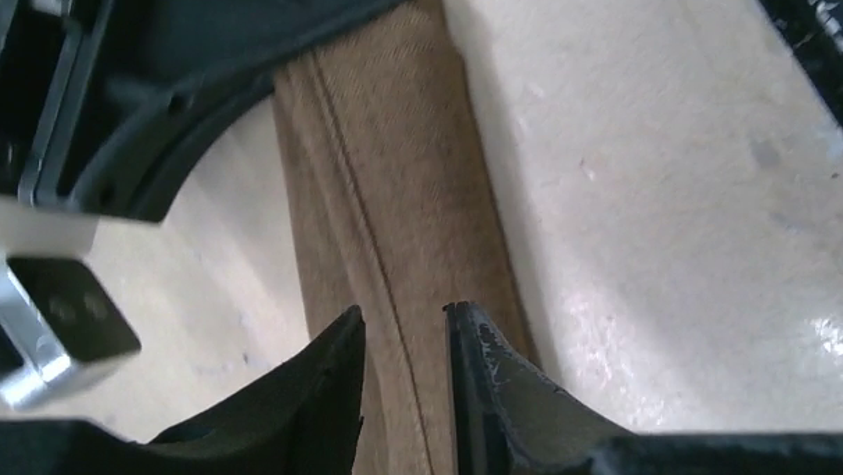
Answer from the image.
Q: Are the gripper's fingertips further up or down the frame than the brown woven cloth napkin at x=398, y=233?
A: down
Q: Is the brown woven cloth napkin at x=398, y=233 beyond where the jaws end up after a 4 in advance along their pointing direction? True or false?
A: false
